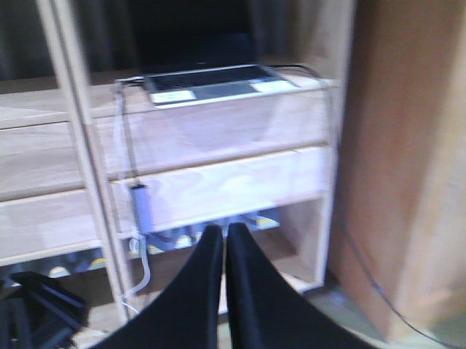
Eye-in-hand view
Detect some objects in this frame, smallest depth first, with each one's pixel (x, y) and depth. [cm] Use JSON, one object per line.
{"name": "wooden shelf unit", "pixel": [206, 162], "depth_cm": 85.6}
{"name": "black laptop", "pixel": [190, 51], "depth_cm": 92.0}
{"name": "black plastic object", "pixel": [40, 314], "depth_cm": 97.6}

